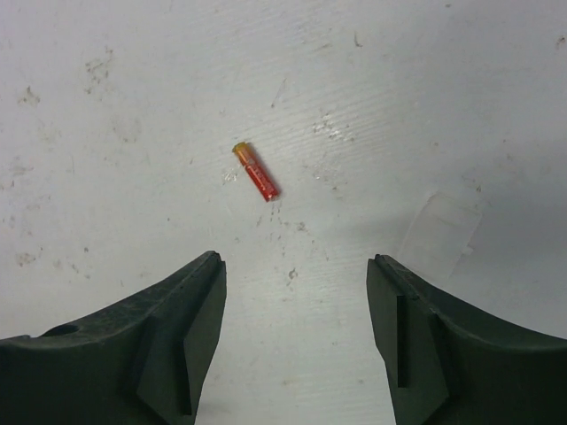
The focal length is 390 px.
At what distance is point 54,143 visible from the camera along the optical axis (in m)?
0.309

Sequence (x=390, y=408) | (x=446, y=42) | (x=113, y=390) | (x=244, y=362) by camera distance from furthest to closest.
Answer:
(x=244, y=362) → (x=390, y=408) → (x=446, y=42) → (x=113, y=390)

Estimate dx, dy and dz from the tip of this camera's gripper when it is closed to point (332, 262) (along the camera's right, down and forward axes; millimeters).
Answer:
(28, 15, 107)

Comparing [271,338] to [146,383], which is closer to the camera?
[146,383]

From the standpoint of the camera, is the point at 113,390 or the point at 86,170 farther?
the point at 86,170

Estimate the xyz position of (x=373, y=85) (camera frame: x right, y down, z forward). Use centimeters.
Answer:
(5.5, -7.8, 23.3)

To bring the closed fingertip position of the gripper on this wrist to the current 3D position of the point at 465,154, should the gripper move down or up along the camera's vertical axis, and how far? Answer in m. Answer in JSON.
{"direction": "up", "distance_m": 0.052}

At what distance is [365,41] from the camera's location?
0.231m

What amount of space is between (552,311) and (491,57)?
15.4 centimetres

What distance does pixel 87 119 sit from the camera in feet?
0.975

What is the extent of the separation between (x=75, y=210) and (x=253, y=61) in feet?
0.605

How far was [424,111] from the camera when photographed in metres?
0.226

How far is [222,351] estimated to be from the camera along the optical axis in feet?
0.952

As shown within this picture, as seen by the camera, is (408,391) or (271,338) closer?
(408,391)

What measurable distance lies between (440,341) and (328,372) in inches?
8.39

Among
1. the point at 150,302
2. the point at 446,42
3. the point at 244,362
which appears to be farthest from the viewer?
the point at 244,362

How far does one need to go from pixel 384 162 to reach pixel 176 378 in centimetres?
18.2

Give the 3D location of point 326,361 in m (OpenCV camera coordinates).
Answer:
(0.030, 0.104, 0.267)

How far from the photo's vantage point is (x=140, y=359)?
0.241ft

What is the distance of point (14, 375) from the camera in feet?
0.153

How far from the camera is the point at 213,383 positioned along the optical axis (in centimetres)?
29.7

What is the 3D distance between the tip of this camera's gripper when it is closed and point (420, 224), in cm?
11.9

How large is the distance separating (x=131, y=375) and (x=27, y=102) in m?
0.320

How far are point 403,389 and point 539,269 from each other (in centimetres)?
16.9

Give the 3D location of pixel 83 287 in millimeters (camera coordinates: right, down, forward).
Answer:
(-163, 61, 321)

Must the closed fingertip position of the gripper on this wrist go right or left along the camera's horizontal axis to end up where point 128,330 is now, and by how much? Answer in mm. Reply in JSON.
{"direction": "left", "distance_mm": 34}

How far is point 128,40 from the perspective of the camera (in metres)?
0.278
